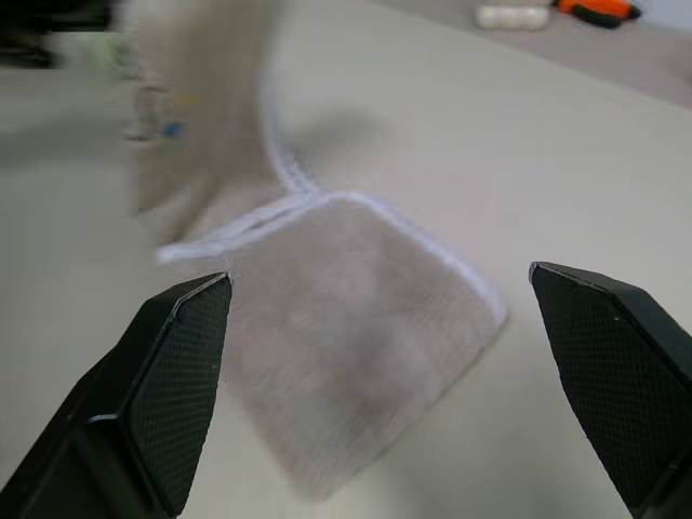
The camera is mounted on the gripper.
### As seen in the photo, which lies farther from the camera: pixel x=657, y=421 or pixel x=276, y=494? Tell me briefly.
Looks like pixel x=276, y=494.

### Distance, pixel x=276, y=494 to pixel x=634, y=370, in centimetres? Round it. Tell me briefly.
Roughly 14 centimeters.

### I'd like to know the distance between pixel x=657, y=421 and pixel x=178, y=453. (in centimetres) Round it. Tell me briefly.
Somewhere around 7 centimeters.

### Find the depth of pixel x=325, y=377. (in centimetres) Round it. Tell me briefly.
Maybe 19 centimeters.

